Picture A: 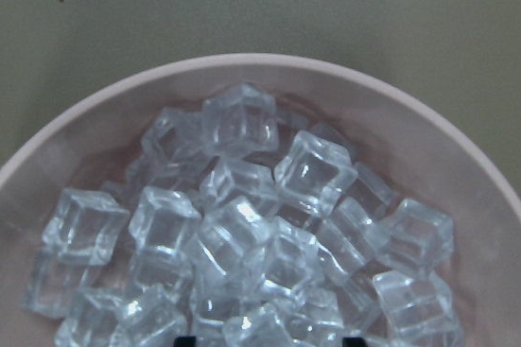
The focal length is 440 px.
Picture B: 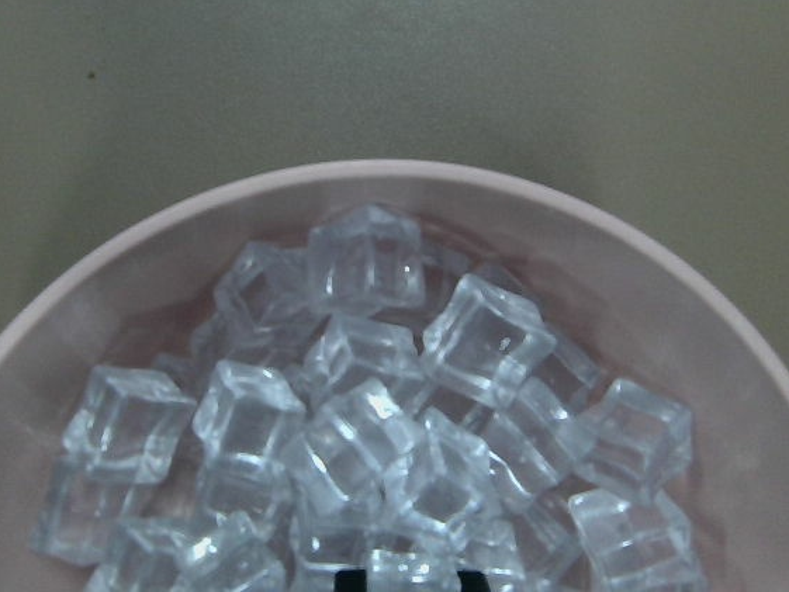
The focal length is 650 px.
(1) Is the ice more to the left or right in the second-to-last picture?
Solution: right
